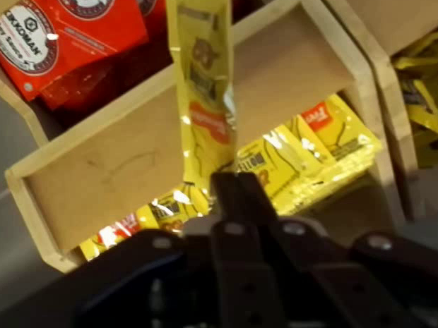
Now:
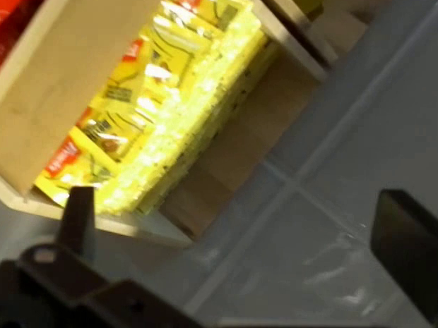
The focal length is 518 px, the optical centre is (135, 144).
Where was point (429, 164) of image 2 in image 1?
out of view
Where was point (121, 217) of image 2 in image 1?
hidden
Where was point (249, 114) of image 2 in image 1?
hidden
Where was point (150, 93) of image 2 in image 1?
hidden
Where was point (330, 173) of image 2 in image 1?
hidden
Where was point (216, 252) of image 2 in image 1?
out of view
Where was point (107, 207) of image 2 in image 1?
hidden
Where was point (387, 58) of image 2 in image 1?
out of view
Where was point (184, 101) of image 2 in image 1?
hidden
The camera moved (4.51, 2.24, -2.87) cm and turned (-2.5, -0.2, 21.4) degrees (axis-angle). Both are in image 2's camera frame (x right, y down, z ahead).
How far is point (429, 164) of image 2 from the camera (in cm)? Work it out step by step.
Same point in image 1: out of view, so can't triangulate
Estimated depth ≈ 35.4 cm
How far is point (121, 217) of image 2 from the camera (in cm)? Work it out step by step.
Same point in image 1: hidden, so can't triangulate
Estimated depth ≈ 33.1 cm
